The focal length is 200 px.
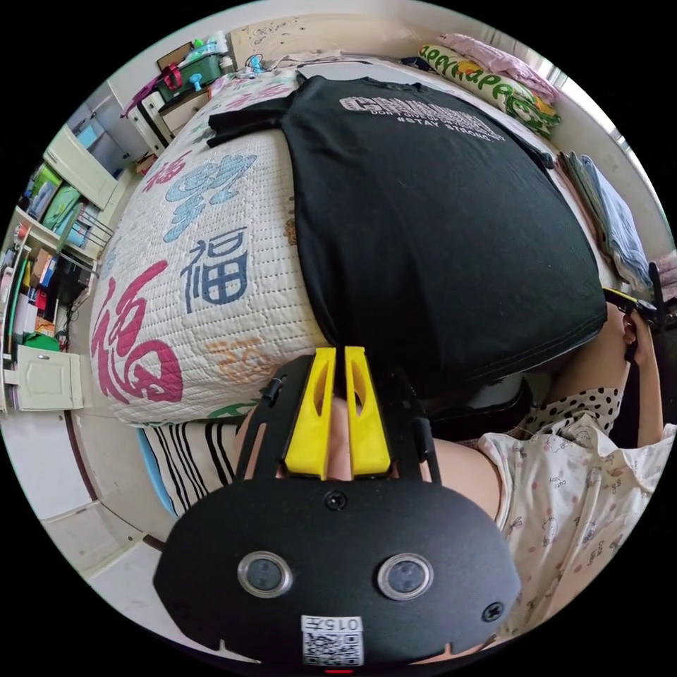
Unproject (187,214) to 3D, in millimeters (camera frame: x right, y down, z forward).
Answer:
(-318, -271, 281)

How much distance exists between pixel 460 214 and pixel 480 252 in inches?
2.87

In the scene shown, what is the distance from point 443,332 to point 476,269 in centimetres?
11.6

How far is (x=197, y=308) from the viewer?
24.2cm

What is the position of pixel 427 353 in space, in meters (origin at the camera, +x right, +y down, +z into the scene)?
(0.106, 0.010, 0.230)

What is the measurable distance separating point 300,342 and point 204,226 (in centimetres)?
29.4

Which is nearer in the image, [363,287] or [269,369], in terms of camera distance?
[363,287]

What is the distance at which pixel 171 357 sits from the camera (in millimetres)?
245

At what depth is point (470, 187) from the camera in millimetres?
254

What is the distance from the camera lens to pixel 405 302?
0.232 m

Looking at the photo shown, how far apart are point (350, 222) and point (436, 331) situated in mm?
186

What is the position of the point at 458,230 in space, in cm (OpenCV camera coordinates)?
(17.9, -17.5, 24.2)

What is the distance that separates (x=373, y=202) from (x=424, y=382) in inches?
10.54

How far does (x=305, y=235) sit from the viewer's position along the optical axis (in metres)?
0.240

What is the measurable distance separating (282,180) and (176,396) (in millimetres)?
450

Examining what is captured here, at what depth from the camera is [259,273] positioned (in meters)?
0.245

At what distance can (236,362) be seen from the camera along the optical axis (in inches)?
10.58

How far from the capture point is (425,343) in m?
0.229

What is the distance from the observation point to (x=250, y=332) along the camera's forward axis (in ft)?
0.828

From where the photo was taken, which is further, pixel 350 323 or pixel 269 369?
pixel 269 369
